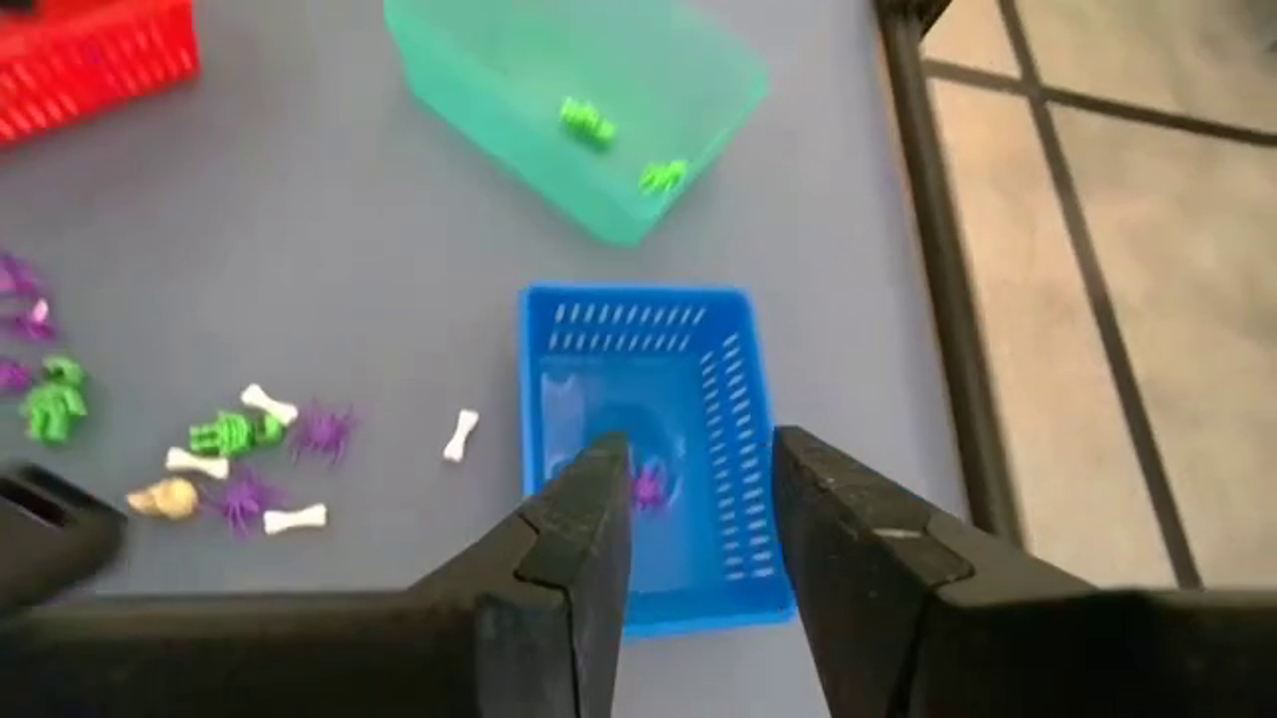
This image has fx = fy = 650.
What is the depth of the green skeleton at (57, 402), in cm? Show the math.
True size ~ 3.5 cm
Edge pixels: (38, 442), (77, 364)
Size in pixels = sqrt((77 - 38)**2 + (442 - 364)**2) = 87 px
Depth = focal length * true size / size in pixels = 650 * 3.5 / 87 = 26.1 cm
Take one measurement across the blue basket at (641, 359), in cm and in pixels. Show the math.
True size ~ 15.2 cm
Edge pixels: (626, 288), (669, 635)
Size in pixels = sqrt((669 - 626)**2 + (635 - 288)**2) = 350 px
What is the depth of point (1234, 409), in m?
1.623
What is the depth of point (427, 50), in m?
0.344
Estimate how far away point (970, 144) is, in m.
1.759
